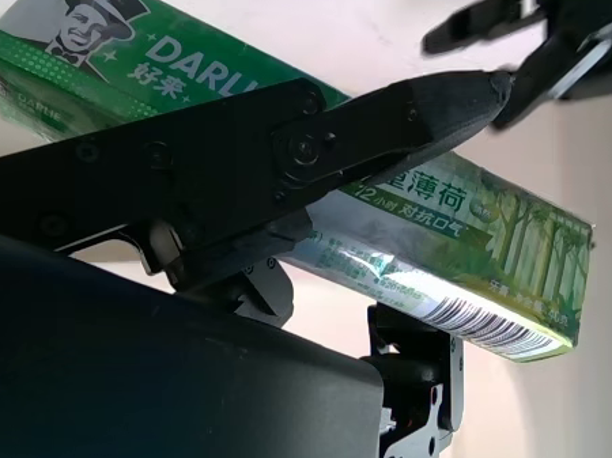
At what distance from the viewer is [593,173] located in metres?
1.19

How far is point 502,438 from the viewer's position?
1027 mm

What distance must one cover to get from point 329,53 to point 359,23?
81mm

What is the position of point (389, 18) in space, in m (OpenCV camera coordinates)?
(0.082, -0.206, 0.516)

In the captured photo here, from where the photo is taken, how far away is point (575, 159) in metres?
1.15

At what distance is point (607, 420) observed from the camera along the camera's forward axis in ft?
4.06

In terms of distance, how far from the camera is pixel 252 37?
1.876 ft

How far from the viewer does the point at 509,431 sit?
3.411 feet

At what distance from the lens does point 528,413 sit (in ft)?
3.51

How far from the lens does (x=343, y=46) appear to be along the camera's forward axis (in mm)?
586

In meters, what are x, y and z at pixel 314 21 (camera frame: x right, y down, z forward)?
(0.009, -0.206, 0.530)

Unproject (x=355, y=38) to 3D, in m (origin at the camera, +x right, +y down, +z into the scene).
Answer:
(0.053, -0.202, 0.565)

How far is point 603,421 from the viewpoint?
1.23 m
